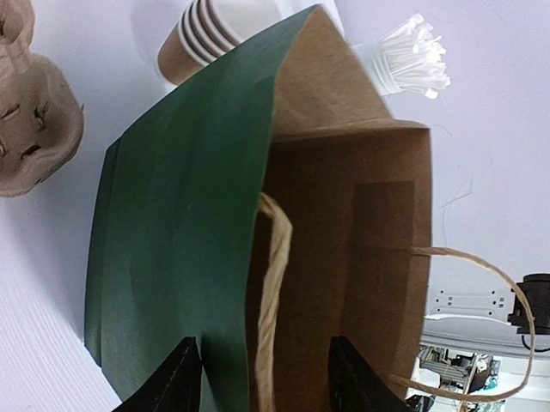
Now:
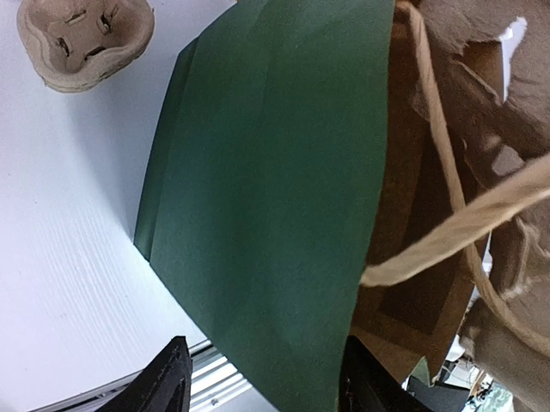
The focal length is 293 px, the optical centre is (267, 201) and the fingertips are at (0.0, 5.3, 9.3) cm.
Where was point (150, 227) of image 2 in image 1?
[97, 335]
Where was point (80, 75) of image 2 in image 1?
[16, 180]
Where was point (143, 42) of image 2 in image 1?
[73, 145]
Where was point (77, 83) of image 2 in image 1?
[14, 191]
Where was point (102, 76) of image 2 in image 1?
[36, 182]
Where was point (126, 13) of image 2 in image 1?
[56, 111]
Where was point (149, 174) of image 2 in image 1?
[90, 277]
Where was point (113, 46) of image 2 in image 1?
[46, 147]
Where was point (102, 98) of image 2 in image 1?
[39, 198]
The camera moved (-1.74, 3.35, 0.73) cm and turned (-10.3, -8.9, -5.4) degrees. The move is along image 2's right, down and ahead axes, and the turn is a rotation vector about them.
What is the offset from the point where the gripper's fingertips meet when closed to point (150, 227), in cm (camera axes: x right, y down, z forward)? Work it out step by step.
Same point in image 1: (97, 335)
Lens distortion: too large to triangulate
Depth by eye: about 24.3 cm
Right of the camera: about -10.2 cm
Down from the camera: about 2.3 cm
From the fingertips = (right, down, depth) - fingertips = (-10.2, 2.3, 24.3) - (0.0, 5.3, 9.3) = (-10.2, -3.0, 15.0) cm
Between the fingers? no
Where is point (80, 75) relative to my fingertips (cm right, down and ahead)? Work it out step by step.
Same point in image 1: (16, 180)
Lens distortion: too large to triangulate
Depth by eye: about 17.5 cm
Right of the camera: about -14.1 cm
Down from the camera: about -9.5 cm
From the fingertips = (right, down, depth) - fingertips = (-14.1, -9.5, 17.5) - (0.0, 5.3, 9.3) = (-14.1, -14.8, 8.2) cm
Between the fingers? no
